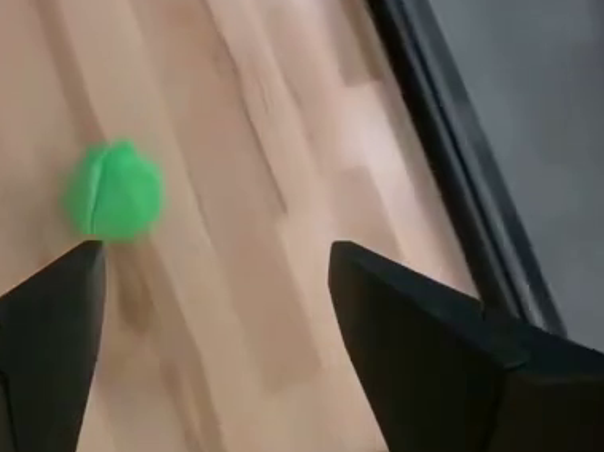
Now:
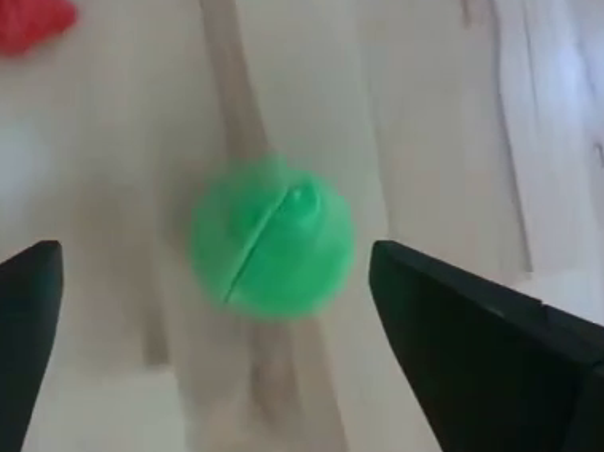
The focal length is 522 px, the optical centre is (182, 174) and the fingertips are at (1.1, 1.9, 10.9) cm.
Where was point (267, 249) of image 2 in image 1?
[112, 191]
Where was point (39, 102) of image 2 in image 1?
out of view
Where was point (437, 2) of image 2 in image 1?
[199, 61]
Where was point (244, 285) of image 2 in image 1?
[98, 221]
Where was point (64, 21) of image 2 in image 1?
out of view
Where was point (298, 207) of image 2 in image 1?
[119, 154]
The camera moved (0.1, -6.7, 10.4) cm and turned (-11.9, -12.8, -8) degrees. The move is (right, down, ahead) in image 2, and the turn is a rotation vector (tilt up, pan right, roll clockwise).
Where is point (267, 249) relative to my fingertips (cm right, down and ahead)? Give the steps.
Match in image 1: (112, 191)
Lens distortion: small
With the camera's turn undone = (112, 191) rotated by (11.9, 12.8, 8) degrees = (235, 80)
Parallax in y = 80 - 249 = -169 px
Pixels from centre = 80 - 174 = -94 px
Depth = (focal length * move down - pixels from centre * move ahead) / parallax = (522 * (-6.7) - (-94) * 10.4) / (-169) = (-3497.4 - (-977.6)) / (-169) = -2519.8 / (-169) = 14.9 cm
Right of the camera = (x - centre x) * depth / focal length = (267 - 182) * 14.9 / 522 = 2.4 cm
Down from the camera = (y - centre y) * depth / focal length = (249 - 174) * 14.9 / 522 = 2.1 cm
From the fingertips = (right, down, depth) - fingertips = (2.4, 2.1, 14.9) - (1.1, 1.9, 10.9) = (1.3, 0.2, 4.0) cm
Would the fingertips close on that exact spot? no
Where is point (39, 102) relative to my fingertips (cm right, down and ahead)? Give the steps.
Match in image 1: out of view, so can't triangulate
Depth: about 17.6 cm
Right of the camera = (x - centre x) * depth / focal length = (39 - 182) * 17.6 / 522 = -4.8 cm
Down from the camera = (y - centre y) * depth / focal length = (102 - 174) * 17.6 / 522 = -2.4 cm
From the fingertips = (right, down, depth) - fingertips = (-4.8, -2.4, 17.6) - (1.1, 1.9, 10.9) = (-5.9, -4.3, 6.7) cm
Would the fingertips close on that exact spot? no
